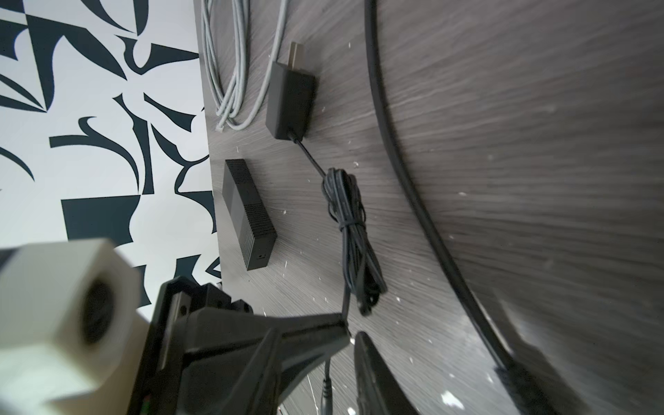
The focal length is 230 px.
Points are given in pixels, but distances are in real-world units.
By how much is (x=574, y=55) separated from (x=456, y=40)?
4.1 centimetres

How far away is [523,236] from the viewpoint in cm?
8.7

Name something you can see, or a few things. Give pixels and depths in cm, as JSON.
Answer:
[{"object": "ribbed black block", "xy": [247, 215], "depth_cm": 28.4}]

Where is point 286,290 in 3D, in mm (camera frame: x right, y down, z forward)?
(-37, 89, 273)

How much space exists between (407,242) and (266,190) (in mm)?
205

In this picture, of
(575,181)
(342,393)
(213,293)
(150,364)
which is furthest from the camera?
(342,393)

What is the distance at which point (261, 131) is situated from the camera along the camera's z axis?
288 millimetres

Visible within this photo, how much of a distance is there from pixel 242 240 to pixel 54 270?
0.788 feet

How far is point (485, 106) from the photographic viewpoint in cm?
9.3

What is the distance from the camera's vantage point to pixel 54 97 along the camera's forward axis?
0.475 m

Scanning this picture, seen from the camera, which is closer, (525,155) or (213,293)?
(525,155)

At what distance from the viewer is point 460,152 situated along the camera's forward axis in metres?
0.102

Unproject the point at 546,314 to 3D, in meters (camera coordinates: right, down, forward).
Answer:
(0.083, 0.035, 0.084)

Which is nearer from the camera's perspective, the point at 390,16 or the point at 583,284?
the point at 583,284

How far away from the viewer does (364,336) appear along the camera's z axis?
0.089 meters

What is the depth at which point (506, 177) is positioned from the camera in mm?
90

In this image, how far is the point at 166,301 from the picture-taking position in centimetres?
14.2

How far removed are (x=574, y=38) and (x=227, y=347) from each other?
0.174 m
